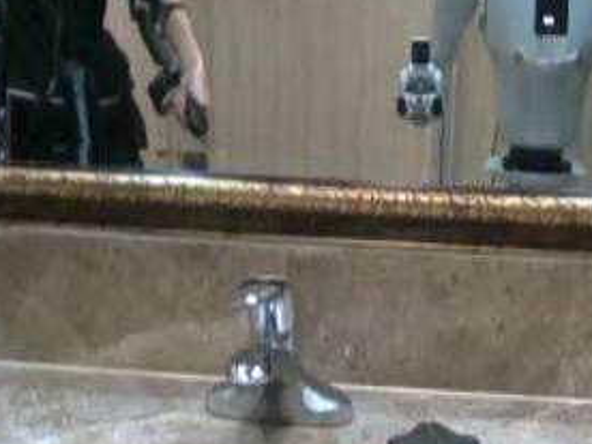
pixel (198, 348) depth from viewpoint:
81cm
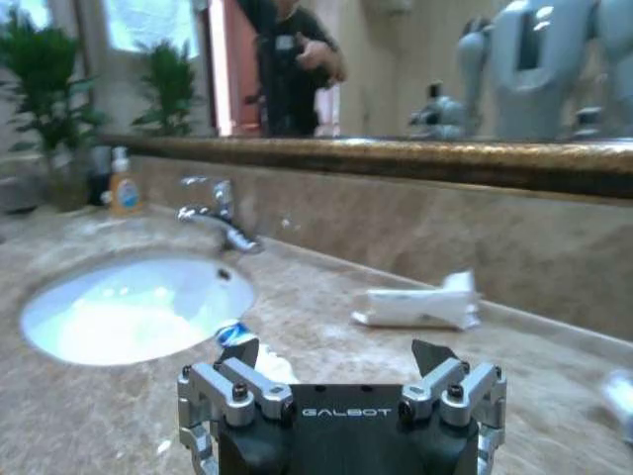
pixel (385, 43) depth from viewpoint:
246cm
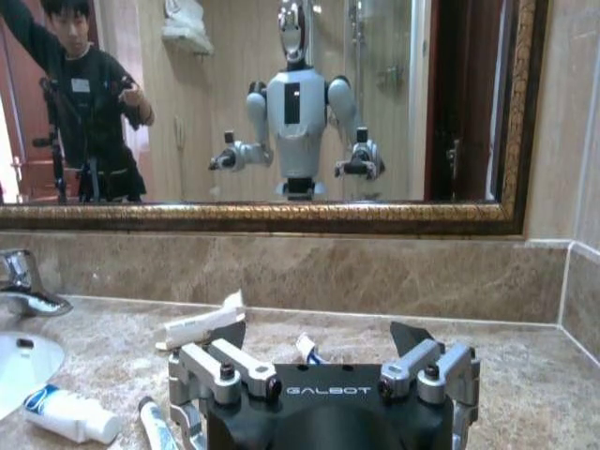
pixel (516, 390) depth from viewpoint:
44cm
